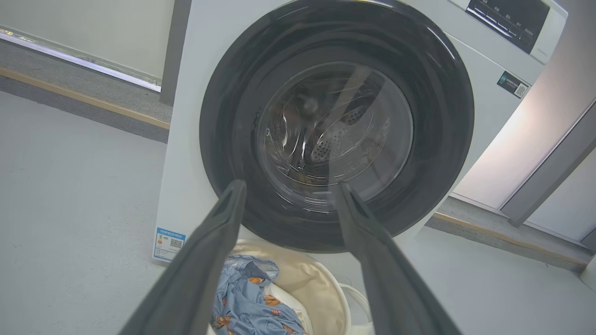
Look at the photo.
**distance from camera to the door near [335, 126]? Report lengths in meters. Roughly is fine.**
About 0.46 m

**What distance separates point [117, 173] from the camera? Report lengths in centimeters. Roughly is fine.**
About 82 cm

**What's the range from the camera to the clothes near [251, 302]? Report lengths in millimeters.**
About 426 mm

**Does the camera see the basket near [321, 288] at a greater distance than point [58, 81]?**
No

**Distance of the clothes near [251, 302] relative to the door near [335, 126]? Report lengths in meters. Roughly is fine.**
About 0.37 m

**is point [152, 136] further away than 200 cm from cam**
No

